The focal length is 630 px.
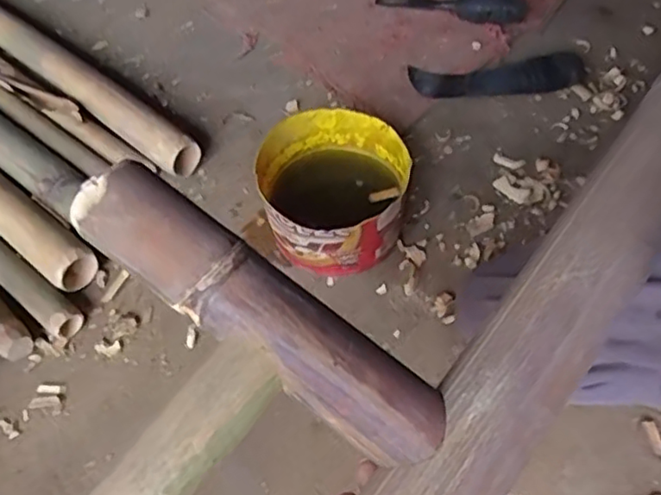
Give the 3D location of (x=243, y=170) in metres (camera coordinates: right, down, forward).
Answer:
(-0.101, -0.090, 0.740)

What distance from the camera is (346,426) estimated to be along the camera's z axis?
1.137 ft

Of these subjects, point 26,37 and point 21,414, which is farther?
point 26,37

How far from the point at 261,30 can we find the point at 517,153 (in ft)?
1.235

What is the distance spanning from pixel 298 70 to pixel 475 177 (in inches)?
10.57

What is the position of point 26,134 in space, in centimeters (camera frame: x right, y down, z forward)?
(-35.1, -13.1, 73.2)

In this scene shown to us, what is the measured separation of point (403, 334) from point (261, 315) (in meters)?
0.315

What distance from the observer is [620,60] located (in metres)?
0.773

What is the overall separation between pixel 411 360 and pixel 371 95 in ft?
1.098

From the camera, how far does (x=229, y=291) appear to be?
344mm

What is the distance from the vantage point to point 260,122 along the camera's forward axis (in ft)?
2.531

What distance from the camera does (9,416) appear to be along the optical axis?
61.7cm

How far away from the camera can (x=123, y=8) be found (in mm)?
884

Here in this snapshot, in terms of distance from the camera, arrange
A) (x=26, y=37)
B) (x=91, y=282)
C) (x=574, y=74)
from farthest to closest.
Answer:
(x=26, y=37) > (x=574, y=74) > (x=91, y=282)

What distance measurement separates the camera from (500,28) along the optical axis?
78.8 cm

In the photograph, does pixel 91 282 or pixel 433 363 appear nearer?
pixel 433 363

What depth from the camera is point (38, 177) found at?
695mm

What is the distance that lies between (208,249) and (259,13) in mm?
600

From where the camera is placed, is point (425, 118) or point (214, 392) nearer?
point (214, 392)

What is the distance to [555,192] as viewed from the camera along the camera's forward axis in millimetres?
689

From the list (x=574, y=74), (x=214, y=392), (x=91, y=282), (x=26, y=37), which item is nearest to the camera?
(x=214, y=392)

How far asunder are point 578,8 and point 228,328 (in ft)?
2.284

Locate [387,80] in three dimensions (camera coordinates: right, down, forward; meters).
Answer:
(0.071, -0.205, 0.780)
